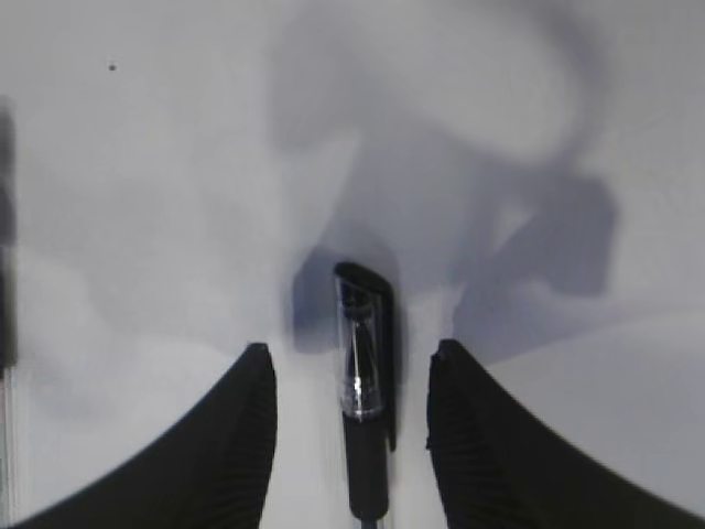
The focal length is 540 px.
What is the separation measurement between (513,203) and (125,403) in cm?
11.3

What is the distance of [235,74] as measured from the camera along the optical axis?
0.11 metres

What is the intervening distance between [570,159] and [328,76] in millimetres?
51

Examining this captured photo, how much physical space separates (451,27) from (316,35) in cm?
2.6

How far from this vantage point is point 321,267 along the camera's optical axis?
0.409ft

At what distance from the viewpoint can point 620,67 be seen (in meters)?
0.10

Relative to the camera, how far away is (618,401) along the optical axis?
0.416ft

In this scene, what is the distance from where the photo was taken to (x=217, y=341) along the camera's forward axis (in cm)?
13.6

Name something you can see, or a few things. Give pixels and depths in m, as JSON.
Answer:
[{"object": "pen", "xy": [366, 385], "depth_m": 0.125}]

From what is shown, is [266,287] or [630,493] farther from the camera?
[266,287]

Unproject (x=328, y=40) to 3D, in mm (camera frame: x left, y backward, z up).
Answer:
(5, -107, 40)

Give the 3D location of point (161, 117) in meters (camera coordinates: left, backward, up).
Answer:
(0.041, -0.117, 0.027)

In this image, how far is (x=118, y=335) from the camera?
0.14 meters

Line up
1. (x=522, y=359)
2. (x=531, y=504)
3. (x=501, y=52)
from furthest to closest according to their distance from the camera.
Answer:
(x=522, y=359), (x=501, y=52), (x=531, y=504)

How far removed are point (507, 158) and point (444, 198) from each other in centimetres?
1.5

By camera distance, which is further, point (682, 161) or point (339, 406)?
point (339, 406)

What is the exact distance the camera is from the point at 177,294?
5.21 inches

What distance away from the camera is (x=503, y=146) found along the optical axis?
0.359ft
